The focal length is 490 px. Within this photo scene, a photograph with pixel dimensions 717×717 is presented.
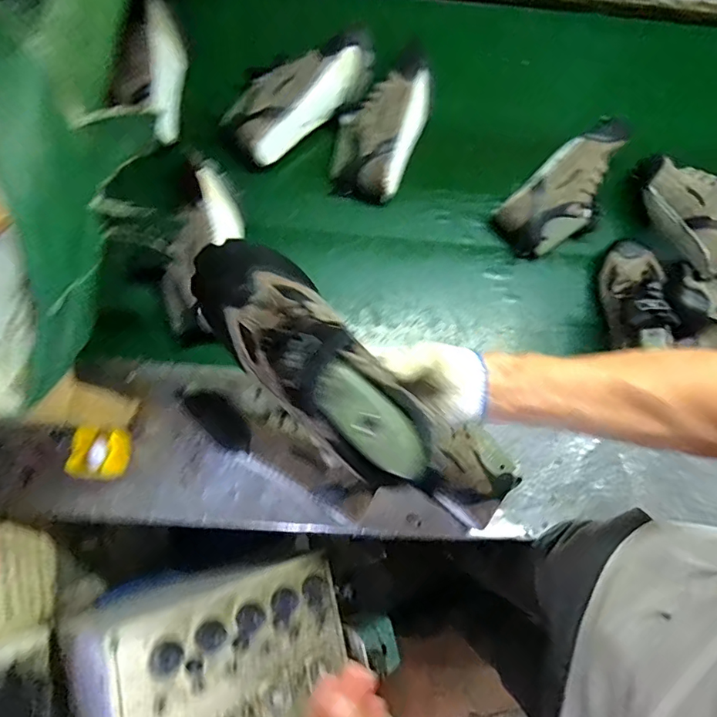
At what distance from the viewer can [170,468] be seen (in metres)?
0.699

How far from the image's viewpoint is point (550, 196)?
0.810 meters

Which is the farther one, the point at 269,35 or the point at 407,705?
the point at 407,705

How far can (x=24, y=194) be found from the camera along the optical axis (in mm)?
428

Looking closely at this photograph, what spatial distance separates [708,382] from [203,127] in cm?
88.2

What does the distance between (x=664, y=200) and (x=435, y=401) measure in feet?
1.973

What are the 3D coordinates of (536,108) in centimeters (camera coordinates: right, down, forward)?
(36.7, -51.4, 99.8)

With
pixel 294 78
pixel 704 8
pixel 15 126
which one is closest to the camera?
pixel 15 126

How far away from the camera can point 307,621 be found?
73.4cm

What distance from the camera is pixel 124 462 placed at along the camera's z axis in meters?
0.675

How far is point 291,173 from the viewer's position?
87.9cm

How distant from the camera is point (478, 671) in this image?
1.349 meters

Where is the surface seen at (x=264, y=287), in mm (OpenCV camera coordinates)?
(-89, -67, 456)

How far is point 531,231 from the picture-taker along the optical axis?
822mm

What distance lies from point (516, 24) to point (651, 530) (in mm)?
922

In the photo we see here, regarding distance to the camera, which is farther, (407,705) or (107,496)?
(407,705)

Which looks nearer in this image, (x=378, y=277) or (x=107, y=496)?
(x=107, y=496)

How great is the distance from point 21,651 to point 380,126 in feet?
3.078

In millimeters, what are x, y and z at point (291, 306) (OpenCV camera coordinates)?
(-62, -48, 450)

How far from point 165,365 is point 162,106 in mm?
443

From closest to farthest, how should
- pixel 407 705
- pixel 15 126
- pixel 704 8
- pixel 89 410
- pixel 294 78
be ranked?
1. pixel 15 126
2. pixel 89 410
3. pixel 294 78
4. pixel 704 8
5. pixel 407 705

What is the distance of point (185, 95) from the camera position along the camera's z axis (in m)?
0.894

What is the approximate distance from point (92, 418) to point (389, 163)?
0.583 metres
